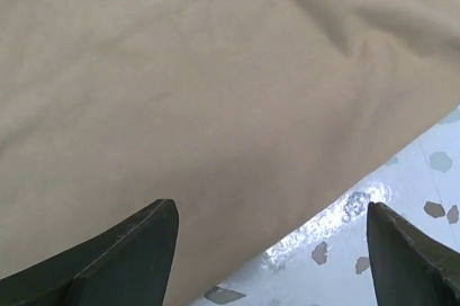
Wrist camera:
### Along the approach direction, how far must the gripper still advance to reach the beige cloth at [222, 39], in meters?
0.090 m

### In which lateral direction, left or right, does the beige cloth sit relative to the gripper?
left

